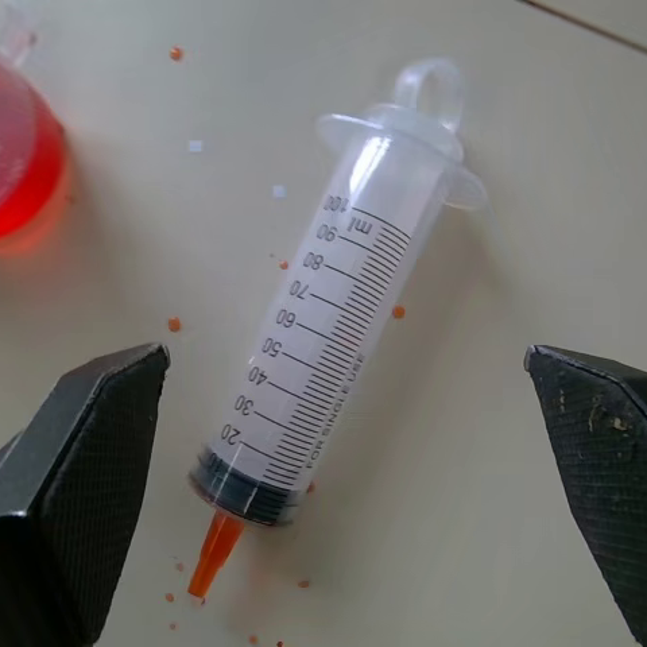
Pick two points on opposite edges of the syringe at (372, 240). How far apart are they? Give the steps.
Physical span ≈ 17.4 cm
Edge pixels: (269, 525), (439, 59)
Span in the image = √((439 − 269)² + (525 − 59)²) = 496 px
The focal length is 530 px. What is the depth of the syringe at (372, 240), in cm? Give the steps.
Depth = focal length × physical span ÷ span in the image = 530 × 17.4 ÷ 496 = 18.6 cm
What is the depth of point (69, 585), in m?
0.061
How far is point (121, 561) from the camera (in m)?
0.075
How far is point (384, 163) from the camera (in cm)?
17.0
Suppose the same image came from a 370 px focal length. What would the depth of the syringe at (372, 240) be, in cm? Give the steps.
Depth = focal length × physical span ÷ span in the image = 370 × 17.4 ÷ 496 = 13.0 cm
